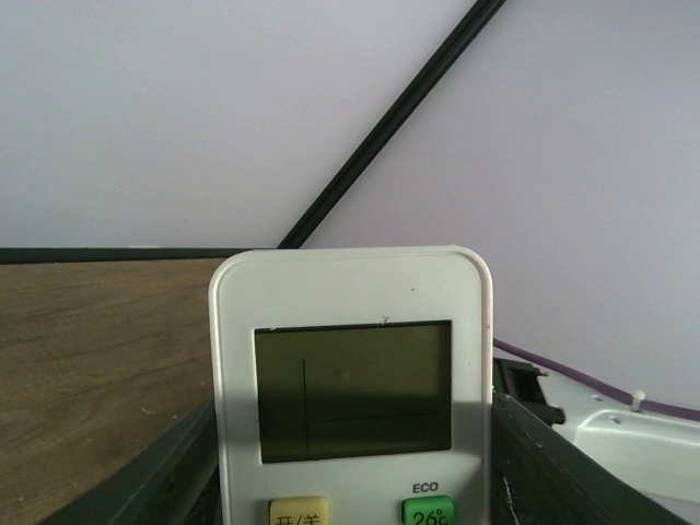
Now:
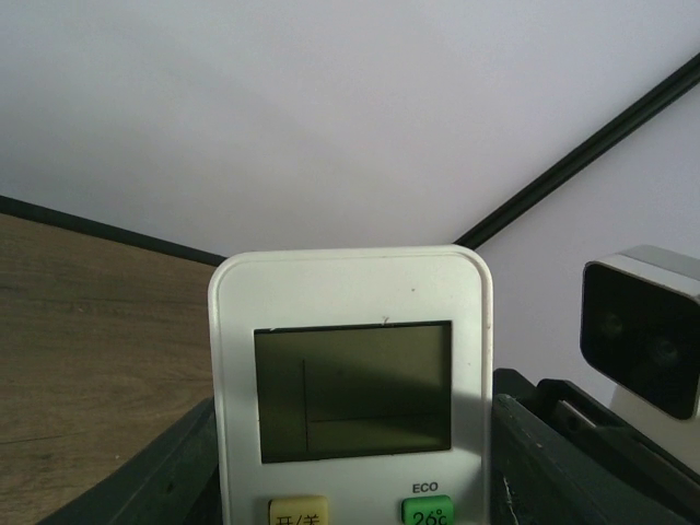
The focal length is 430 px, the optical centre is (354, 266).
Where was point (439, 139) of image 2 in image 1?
[292, 73]
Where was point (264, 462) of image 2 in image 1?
moved
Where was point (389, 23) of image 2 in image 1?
out of view
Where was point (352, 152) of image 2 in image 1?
[202, 104]
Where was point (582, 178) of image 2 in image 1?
[441, 88]
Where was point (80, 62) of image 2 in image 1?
out of view
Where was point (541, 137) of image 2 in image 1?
[395, 52]
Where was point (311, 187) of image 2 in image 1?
[167, 152]
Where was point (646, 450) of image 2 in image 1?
moved
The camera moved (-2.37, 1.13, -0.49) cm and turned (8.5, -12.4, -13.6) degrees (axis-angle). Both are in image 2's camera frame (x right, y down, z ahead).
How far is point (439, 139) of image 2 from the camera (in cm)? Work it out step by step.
Same point in image 1: (292, 73)
Lens distortion: small
Corrected for the turn = (292, 73) rotated by (-8.5, 12.4, 13.6) degrees = (423, 147)
Shift in x = 423 - 439 = -16 px
Pixels from centre = 423 - 354 = 69 px
Depth = (focal length * move right - pixels from centre * move ahead) / shift = (430 * (-2.37) - 69 * (-0.49)) / (-16) = (-1019.1 - (-33.81)) / (-16) = -985.29 / (-16) = 61.6 cm
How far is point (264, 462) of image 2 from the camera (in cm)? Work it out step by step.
Same point in image 1: it moved, so can't triangulate
Depth by eye ≈ 8.2 cm
